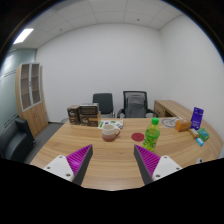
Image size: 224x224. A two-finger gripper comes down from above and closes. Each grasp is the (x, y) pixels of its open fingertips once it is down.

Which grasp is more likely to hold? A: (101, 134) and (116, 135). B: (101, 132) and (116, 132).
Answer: B

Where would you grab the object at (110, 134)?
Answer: [[101, 132], [116, 131]]

